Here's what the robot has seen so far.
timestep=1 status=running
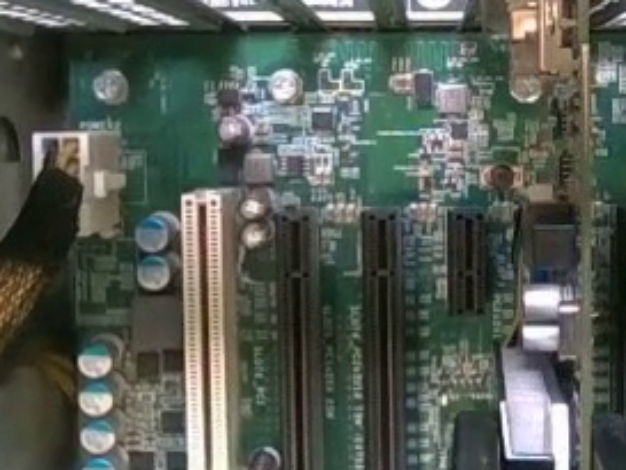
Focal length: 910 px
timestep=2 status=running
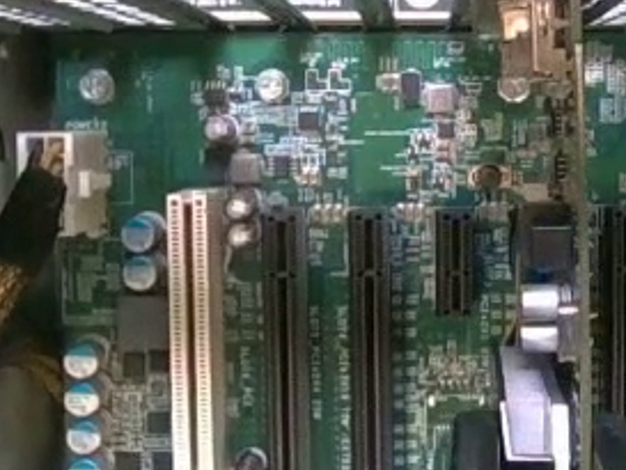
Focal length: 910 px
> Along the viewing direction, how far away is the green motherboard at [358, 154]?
Depth: 0.221 m.
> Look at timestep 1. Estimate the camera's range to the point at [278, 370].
I'd estimate 0.228 m.
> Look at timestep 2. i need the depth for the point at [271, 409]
The depth is 0.227 m.
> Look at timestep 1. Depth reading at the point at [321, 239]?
Estimated at 0.224 m.
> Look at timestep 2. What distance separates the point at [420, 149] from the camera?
0.219 m or so.
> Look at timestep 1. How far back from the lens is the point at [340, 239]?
The point at [340, 239] sits about 0.224 m away.
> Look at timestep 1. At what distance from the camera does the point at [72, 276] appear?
The depth is 0.232 m.
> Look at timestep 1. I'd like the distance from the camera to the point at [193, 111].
0.226 m or so.
